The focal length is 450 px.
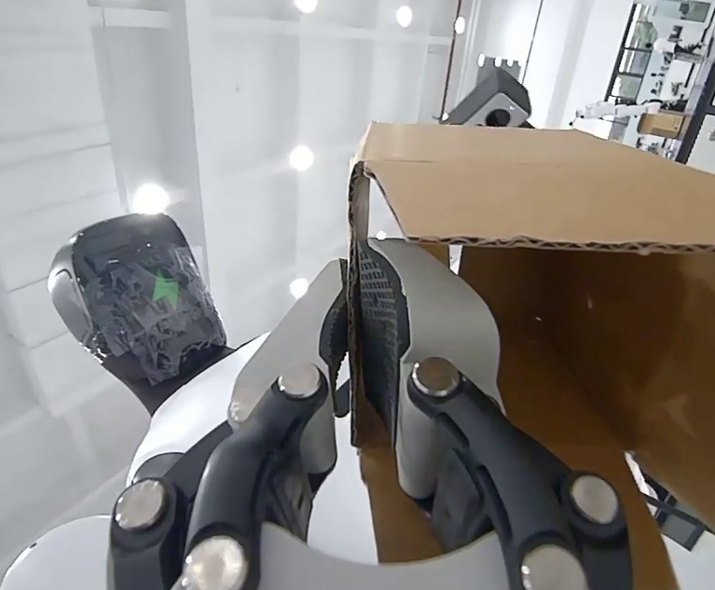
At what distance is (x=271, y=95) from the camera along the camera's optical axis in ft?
15.120

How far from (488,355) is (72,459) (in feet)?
16.907

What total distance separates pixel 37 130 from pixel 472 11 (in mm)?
6205

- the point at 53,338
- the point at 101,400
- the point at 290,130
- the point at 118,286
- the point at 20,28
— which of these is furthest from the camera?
the point at 290,130

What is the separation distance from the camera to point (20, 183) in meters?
3.414

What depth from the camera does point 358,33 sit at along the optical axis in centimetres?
515.5

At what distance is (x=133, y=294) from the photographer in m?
0.541

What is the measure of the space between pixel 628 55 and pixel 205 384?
6973mm

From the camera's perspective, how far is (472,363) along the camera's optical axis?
9.3 cm

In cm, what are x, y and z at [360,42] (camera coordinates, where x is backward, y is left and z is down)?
(-524.9, 0.8, -303.9)

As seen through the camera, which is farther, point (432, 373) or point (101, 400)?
point (101, 400)

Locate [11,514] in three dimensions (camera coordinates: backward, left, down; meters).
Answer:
(-4.006, 2.954, 1.868)

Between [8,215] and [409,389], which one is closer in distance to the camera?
[409,389]

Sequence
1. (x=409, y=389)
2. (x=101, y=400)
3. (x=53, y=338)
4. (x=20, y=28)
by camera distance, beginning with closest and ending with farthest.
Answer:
(x=409, y=389) < (x=20, y=28) < (x=53, y=338) < (x=101, y=400)

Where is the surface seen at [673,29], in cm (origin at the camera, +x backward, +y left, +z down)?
(-481.4, -381.0, -322.3)

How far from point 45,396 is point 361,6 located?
5148mm

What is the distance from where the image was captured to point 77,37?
11.203 feet

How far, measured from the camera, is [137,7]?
12.295 ft

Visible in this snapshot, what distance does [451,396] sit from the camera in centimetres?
8.1

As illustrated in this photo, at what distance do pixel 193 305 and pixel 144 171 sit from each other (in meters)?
4.063

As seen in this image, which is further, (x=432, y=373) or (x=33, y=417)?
(x=33, y=417)

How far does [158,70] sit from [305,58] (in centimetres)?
151.7

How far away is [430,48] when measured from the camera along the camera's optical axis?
6.266 metres
